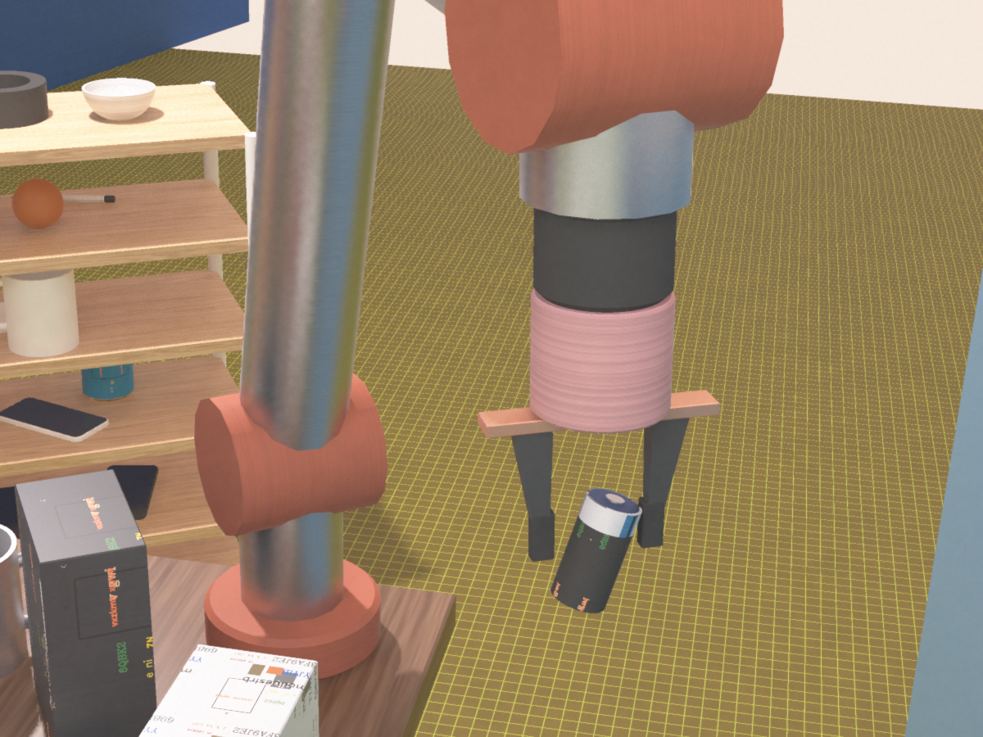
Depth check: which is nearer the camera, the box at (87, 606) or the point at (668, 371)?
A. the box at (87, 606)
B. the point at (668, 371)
B
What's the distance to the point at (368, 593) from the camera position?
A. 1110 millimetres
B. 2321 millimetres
A
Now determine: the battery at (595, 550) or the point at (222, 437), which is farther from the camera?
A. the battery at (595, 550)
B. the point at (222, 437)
B
